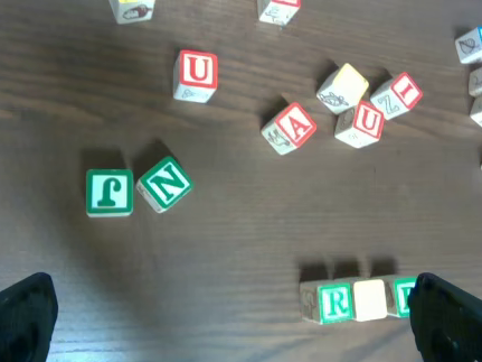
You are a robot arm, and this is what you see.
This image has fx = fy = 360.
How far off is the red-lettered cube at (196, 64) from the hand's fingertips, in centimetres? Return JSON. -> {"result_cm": 22.4}
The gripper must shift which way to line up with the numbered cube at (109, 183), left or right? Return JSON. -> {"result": "left"}
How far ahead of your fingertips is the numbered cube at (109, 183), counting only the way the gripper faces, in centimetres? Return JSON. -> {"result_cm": 14.6}
